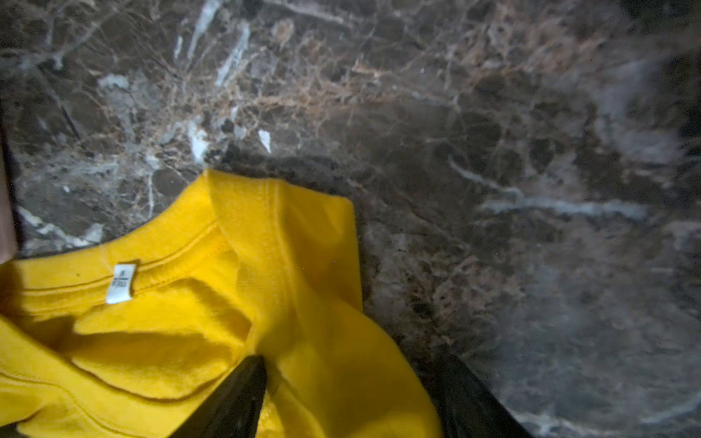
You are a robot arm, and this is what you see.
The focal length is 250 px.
I want to know how far the yellow shirt at (171, 341) is from the camera. (Unit: inches) Tell me briefly.
4.4 in.
If I'm looking through this camera, how far away is point (515, 77)? (Unit: inches) Answer in a sentence.
Its depth is about 3.0 in.
Quick one: depth of point (618, 275)? (Unit: inches) Tell me briefly.
3.1 in from the camera.
Range to point (344, 293)? (Unit: inches) Tell me briefly.
3.6 in from the camera.
When you look at this picture and think about how far things are from the camera, which would you say is nearer, point (494, 16) or point (155, 44)? Answer in a sentence.
That would be point (494, 16).
How much distance separates the camera from point (453, 32)? (Unit: inches) Answer in a sentence.
It's roughly 3.1 in from the lens.
Roughly how far is the yellow shirt at (171, 341) from point (509, 85) in the actual scene? (Unit: inches) Tell me briefly.
~6.5 in
At what distance from the camera does point (509, 85) appear? (Unit: inches) Tell me briefly.
3.1 in or so.
